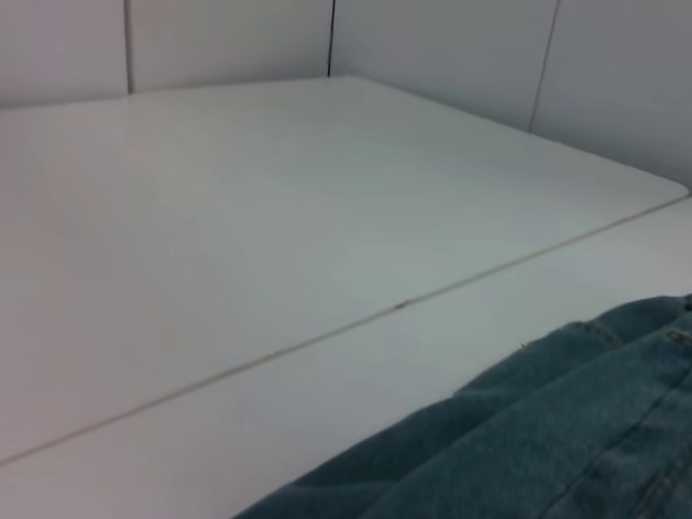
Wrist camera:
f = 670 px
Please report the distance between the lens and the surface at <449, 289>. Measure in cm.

48.8 cm or so.

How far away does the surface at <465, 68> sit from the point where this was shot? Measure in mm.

About 965 mm.

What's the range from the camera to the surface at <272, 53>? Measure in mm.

I'd say 1024 mm.

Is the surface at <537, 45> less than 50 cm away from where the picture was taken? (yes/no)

No.

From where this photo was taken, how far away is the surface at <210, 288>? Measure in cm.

It's about 45.6 cm away.

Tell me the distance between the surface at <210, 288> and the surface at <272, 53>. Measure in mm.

About 659 mm, straight-line.

